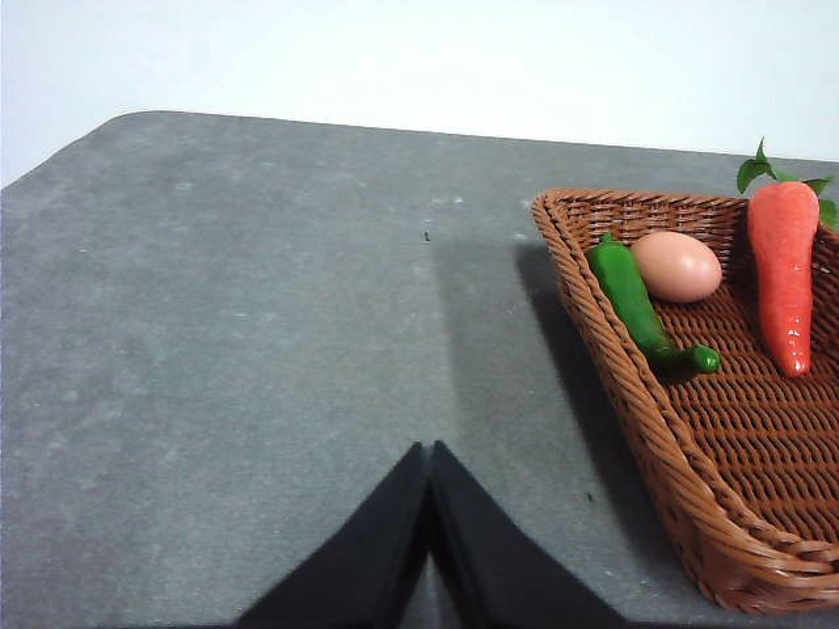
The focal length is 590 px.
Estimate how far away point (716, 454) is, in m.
0.281
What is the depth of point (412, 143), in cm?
67.2
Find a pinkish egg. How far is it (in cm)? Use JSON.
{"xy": [677, 266], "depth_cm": 37.2}
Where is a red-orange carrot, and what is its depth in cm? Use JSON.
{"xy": [784, 274], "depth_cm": 35.4}
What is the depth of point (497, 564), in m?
0.077
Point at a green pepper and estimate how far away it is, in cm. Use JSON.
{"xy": [640, 303], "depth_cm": 34.1}
